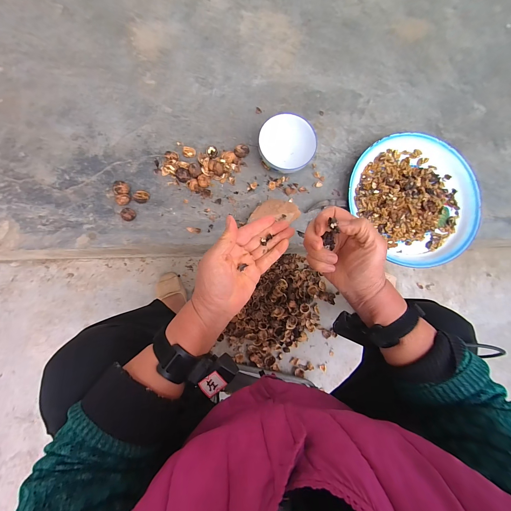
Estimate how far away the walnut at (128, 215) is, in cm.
59.8
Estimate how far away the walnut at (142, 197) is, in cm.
60.3
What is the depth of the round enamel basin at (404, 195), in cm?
64.3
